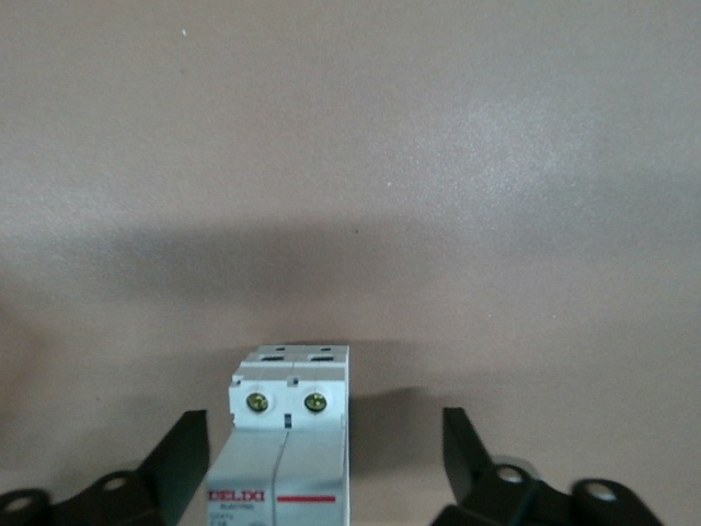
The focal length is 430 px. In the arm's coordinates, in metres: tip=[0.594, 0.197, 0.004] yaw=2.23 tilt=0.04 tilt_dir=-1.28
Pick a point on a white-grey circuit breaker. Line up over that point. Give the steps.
White-grey circuit breaker: at (287, 438)
Going straight down, the gripper lands at: (325, 419)
Error right in the picture ≈ -0.007 m
Error up in the picture ≈ 0.012 m (measured parallel to the ground, though from here the point appears below the landing spot)
Picture right, in the arm's axes = (cos(yaw), sin(yaw)) = (cos(2.23), sin(2.23)) = (-0.612, 0.790)
Picture up, in the arm's axes = (-sin(yaw), cos(yaw)) = (-0.790, -0.612)
Move = error right × picture right + error up × picture up = -0.007 × (-0.612, 0.790) + 0.012 × (-0.790, -0.612) = (-0.005, -0.013) m
Goal = tip + move = (0.594, 0.197) + (-0.005, -0.013) = (0.589, 0.184) m
Length of the move = √((-0.005)² + (-0.013)²) = 0.014 m
Lined up to begin with (within 0.02 m)? 0.014 < 0.02, so yes
